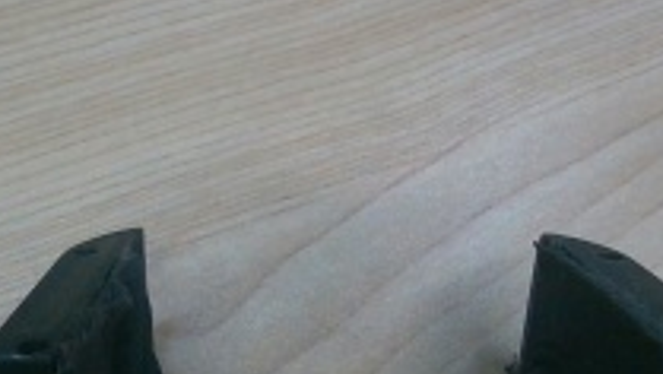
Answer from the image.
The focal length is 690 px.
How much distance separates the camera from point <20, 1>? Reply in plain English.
It's roughly 14.5 cm from the lens.

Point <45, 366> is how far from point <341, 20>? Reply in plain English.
Best guess: 10.6 cm.

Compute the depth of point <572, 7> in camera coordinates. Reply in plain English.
15.5 cm from the camera.

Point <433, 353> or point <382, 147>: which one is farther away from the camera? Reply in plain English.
Looks like point <382, 147>.

